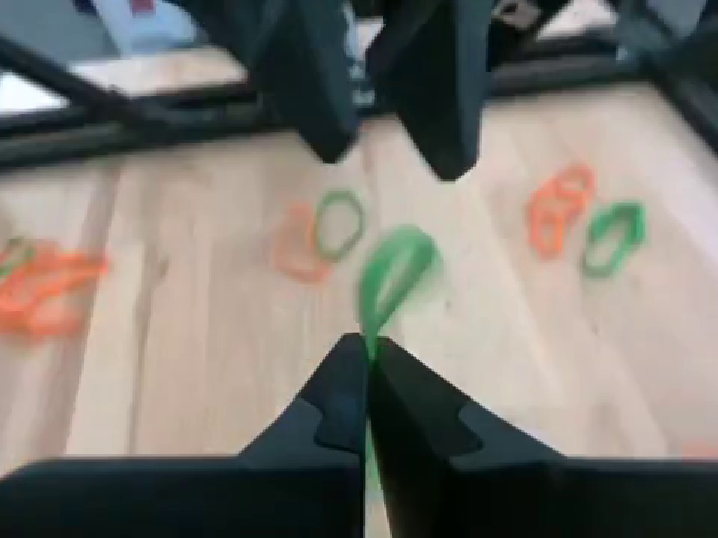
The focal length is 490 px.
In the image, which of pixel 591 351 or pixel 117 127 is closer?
pixel 591 351

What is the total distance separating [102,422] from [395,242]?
0.253 m

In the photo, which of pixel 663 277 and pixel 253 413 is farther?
pixel 663 277

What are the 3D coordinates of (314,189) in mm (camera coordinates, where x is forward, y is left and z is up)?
(439, 41, 72)

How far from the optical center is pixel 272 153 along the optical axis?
469mm

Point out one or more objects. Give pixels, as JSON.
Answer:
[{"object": "green rubber band", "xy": [395, 277]}]

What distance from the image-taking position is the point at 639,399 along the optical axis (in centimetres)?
31.9

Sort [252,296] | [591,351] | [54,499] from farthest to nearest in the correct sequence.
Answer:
[252,296], [591,351], [54,499]

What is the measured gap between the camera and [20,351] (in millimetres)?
347

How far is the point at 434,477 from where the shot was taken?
0.207 feet

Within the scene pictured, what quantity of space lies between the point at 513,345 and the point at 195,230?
0.896ft

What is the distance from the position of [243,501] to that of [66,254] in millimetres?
442

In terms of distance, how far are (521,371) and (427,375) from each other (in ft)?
0.885

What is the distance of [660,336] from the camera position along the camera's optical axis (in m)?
0.343

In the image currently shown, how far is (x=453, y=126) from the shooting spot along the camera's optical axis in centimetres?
11.8

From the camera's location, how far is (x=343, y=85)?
0.323ft

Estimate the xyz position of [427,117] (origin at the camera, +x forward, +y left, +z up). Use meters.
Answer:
(0.126, -0.017, 0.039)

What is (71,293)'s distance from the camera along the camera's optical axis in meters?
0.376
